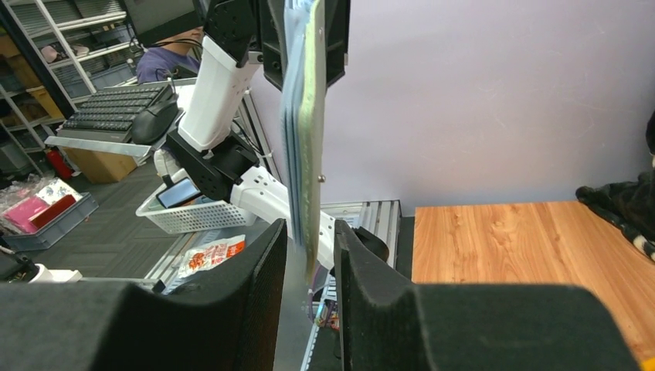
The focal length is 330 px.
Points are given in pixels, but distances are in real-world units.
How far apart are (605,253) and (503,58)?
37.5 centimetres

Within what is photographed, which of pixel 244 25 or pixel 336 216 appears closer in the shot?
pixel 244 25

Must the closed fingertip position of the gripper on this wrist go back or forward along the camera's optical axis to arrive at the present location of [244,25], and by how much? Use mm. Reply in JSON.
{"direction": "forward", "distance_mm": 186}

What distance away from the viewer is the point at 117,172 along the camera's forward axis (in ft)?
11.765

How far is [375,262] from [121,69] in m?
4.742

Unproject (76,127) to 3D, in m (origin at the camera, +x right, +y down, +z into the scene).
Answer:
(-0.525, -0.118, 0.696)

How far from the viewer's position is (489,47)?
0.588m

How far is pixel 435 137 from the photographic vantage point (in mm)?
703

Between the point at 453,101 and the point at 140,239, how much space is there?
2529 mm

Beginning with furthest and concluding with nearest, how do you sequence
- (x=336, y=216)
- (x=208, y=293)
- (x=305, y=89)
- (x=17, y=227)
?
(x=17, y=227)
(x=336, y=216)
(x=305, y=89)
(x=208, y=293)

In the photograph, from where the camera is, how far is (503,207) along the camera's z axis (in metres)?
0.703

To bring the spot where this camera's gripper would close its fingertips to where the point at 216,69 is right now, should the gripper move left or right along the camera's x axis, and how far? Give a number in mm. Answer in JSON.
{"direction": "left", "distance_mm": 121}

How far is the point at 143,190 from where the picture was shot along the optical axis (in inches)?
128.77

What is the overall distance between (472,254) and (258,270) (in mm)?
616

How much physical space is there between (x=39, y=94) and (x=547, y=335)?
484.9 cm

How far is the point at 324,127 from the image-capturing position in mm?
754

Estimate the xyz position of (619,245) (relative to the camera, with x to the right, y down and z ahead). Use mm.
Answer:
(499, 104, 556)

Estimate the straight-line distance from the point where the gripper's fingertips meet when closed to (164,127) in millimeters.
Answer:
480

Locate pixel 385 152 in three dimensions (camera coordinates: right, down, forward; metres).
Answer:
(0.138, -0.070, 0.751)

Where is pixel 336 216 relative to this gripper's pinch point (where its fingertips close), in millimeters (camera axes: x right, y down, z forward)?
(35, 62, 668)

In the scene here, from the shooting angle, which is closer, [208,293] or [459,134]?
[208,293]

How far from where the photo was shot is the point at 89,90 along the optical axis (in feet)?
11.674

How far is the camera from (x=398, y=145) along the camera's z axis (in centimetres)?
73.4

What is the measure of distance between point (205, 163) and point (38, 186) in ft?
11.291

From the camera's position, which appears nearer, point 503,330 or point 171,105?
point 503,330

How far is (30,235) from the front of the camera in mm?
2713

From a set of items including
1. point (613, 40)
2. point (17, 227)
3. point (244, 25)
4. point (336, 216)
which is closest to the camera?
point (244, 25)
